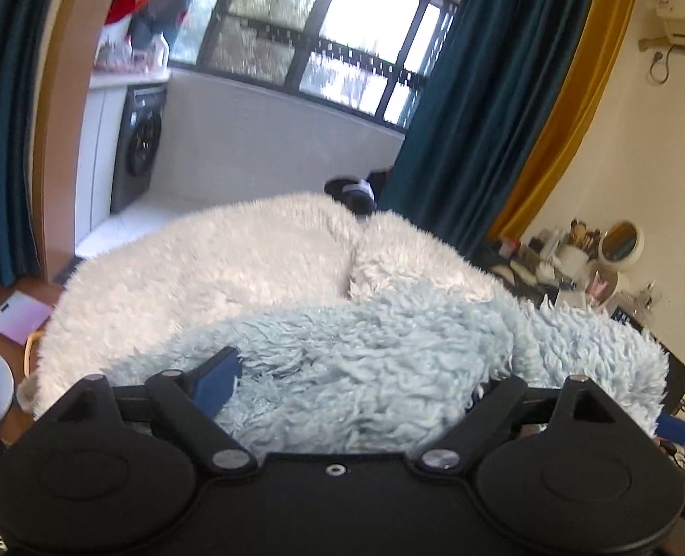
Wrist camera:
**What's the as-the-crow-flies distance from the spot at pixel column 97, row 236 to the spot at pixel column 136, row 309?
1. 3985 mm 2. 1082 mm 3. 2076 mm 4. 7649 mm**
3

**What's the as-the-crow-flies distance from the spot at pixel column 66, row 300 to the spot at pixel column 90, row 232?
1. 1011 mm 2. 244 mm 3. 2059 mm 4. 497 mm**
3

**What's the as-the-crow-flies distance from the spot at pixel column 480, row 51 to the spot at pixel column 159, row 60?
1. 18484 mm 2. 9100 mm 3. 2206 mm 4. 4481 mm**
3

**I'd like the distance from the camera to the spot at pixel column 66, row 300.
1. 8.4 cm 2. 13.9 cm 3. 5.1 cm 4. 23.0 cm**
4

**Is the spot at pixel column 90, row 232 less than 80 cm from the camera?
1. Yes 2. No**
2

